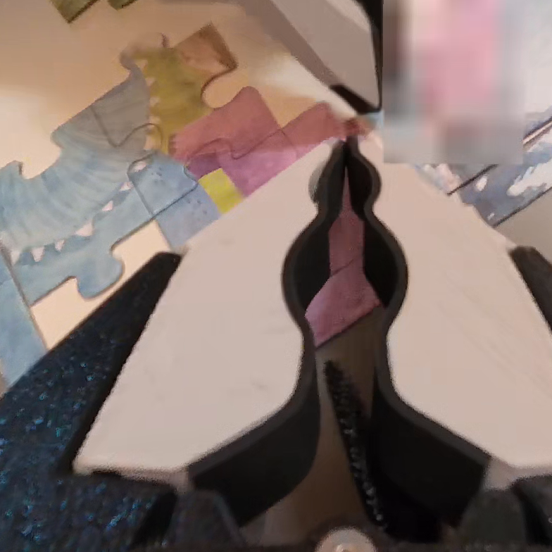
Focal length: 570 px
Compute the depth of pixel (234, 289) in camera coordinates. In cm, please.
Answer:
Roughly 9.1 centimeters.
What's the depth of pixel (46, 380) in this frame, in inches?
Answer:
3.2 inches, roughly.
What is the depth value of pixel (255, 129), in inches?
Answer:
Roughly 6.8 inches from the viewpoint.
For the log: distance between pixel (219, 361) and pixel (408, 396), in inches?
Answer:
1.0 inches or so.
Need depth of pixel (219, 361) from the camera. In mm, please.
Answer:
I'd say 80 millimeters.
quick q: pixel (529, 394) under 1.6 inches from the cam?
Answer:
no
